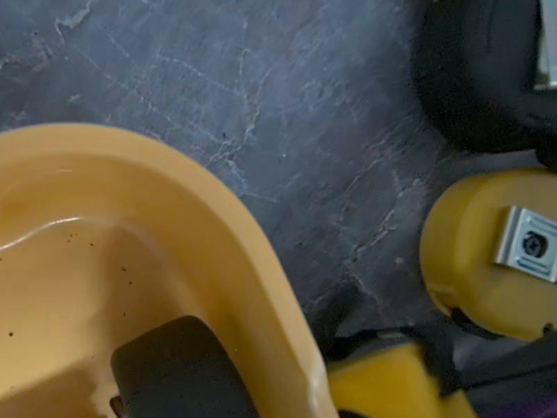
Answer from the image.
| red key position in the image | Not visible |
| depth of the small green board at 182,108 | Not in this picture |
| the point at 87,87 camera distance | 6.0 inches |
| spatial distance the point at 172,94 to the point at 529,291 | 5.5 inches |
